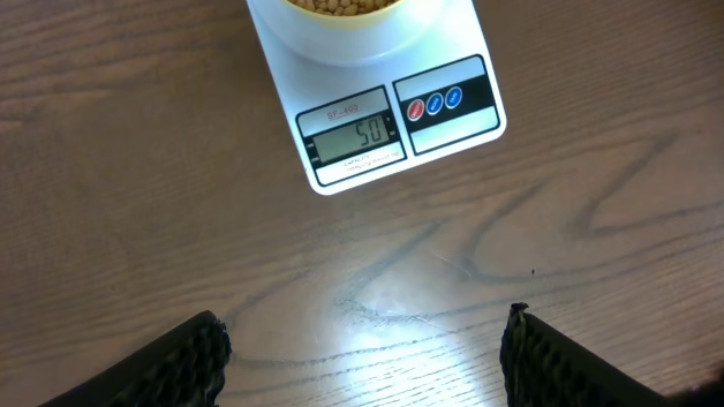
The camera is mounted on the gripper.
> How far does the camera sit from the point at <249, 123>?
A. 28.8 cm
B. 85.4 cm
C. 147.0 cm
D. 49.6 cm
A.
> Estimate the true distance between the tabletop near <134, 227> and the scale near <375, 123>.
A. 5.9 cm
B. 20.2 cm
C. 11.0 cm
B.
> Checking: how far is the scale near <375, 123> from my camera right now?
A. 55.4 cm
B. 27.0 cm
B.
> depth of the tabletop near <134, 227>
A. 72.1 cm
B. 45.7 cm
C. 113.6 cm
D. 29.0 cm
D.
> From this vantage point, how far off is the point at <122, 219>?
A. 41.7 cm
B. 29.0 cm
B.
